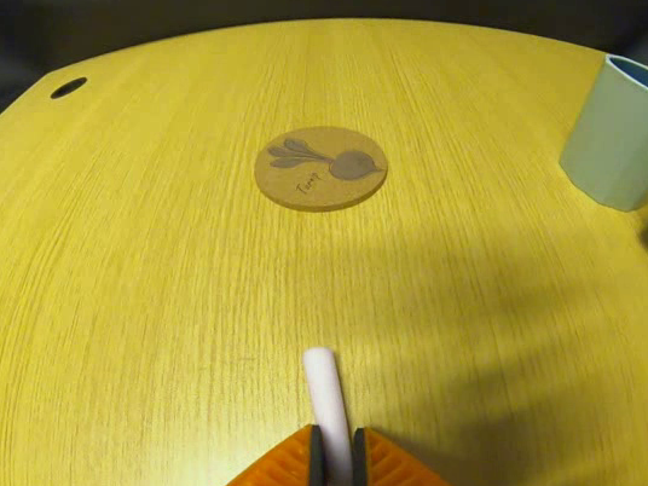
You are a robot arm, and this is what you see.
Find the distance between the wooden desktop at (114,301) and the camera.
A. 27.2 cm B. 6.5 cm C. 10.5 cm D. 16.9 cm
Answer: D. 16.9 cm
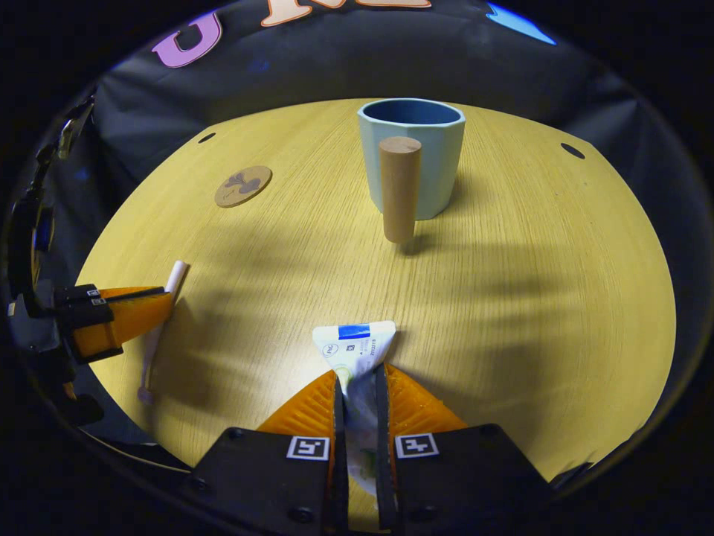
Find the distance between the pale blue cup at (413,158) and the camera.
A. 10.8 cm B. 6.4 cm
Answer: A. 10.8 cm
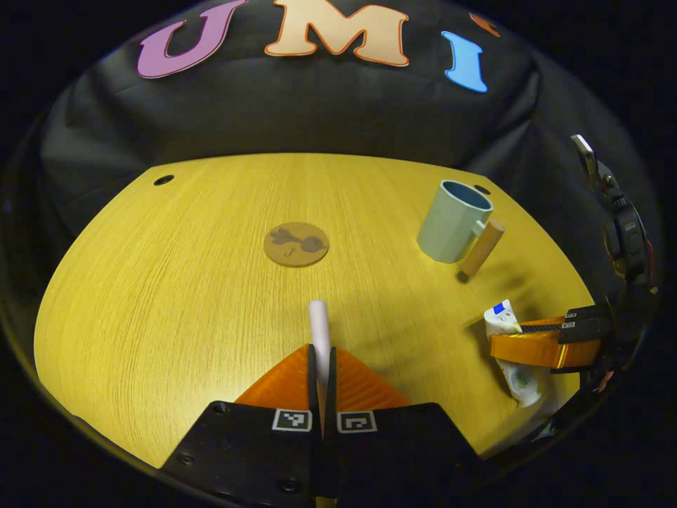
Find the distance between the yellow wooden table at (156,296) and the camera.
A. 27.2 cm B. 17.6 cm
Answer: B. 17.6 cm
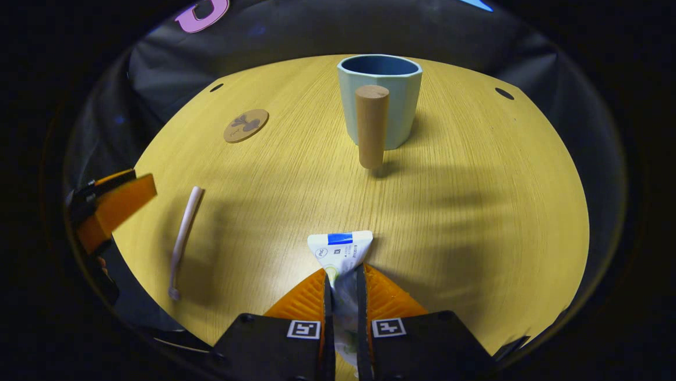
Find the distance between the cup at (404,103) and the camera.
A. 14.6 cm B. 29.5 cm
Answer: A. 14.6 cm
